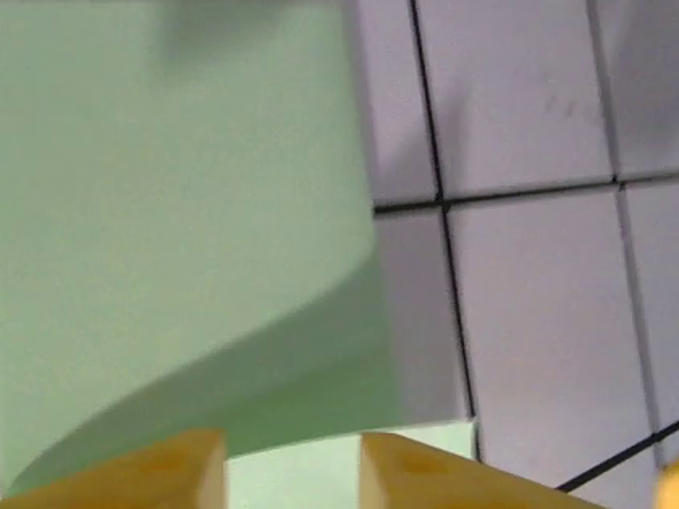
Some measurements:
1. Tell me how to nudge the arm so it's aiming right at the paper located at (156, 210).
Left by 3.0 centimeters, then up by 1.2 centimeters
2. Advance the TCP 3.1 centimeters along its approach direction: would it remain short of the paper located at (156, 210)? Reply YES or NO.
YES
